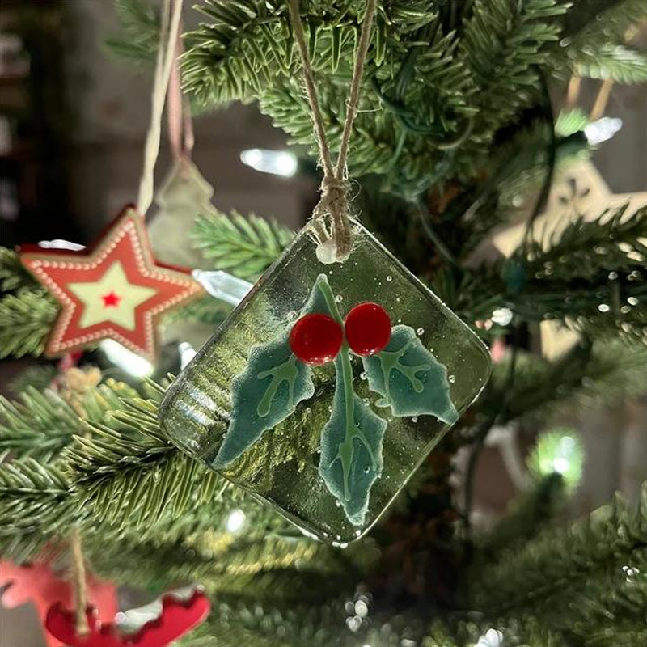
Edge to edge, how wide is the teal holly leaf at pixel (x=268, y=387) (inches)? About 0.7 inches, judging by the image.
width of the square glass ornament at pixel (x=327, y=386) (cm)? About 6.8 centimetres, judging by the image.
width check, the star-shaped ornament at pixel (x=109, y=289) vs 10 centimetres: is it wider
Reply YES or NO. NO
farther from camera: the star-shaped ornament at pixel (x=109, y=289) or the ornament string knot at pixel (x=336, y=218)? The star-shaped ornament is further.
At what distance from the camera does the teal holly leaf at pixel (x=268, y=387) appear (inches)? Around 12.2 inches.
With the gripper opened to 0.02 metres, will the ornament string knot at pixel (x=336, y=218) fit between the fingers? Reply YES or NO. YES
